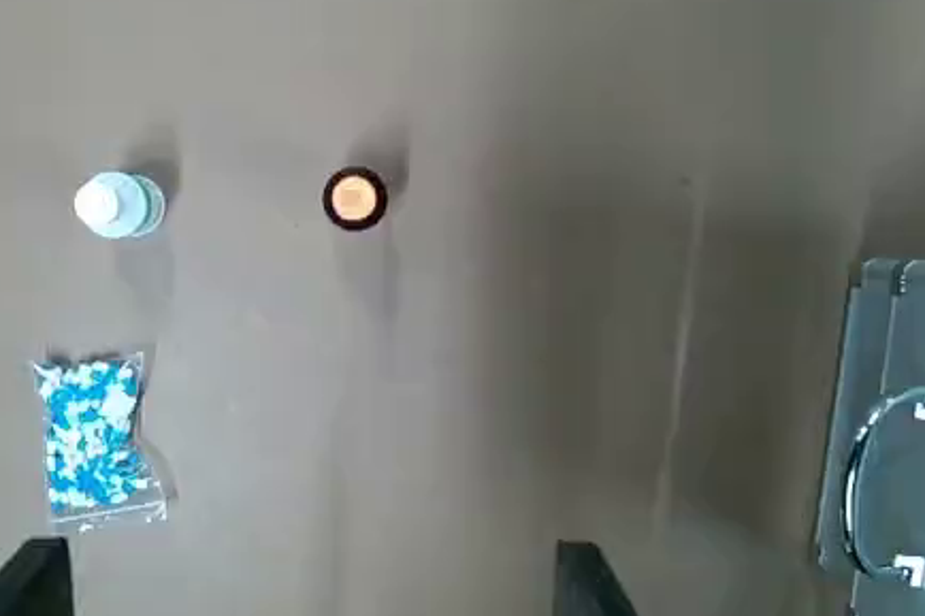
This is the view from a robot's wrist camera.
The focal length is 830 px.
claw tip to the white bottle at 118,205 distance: 43.6 centimeters
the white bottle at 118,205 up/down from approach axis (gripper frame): up 5.4 centimeters
